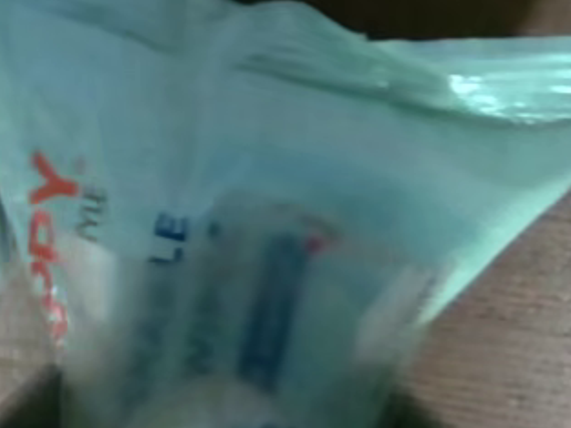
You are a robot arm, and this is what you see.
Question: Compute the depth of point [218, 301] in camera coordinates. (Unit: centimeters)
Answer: 6.9cm

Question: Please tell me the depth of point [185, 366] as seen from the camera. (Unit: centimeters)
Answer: 6.9cm

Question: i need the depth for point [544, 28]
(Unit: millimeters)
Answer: 87mm

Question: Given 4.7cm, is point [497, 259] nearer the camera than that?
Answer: no

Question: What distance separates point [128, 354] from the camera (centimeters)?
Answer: 6.9cm

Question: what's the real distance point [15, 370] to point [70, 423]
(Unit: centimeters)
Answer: 7.0cm

